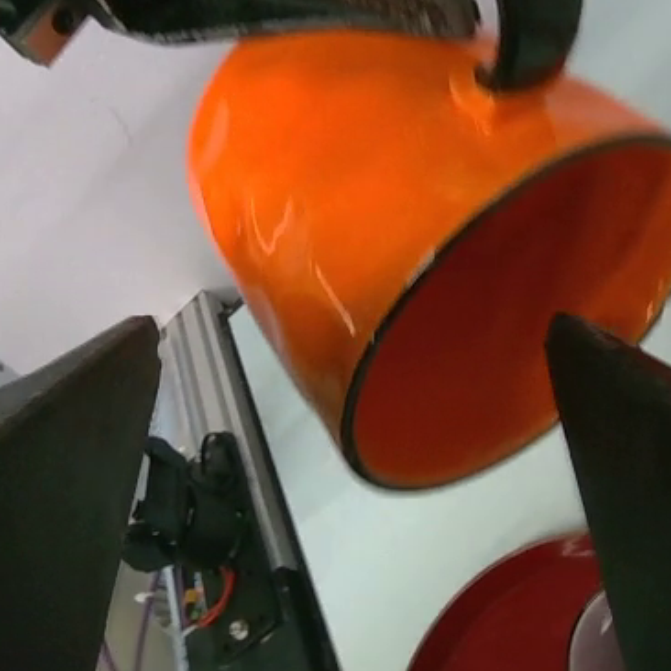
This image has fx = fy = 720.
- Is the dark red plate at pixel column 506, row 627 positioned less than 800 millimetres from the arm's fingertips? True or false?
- True
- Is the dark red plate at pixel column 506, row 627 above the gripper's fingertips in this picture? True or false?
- False
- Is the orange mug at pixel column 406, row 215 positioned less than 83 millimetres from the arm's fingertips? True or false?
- True
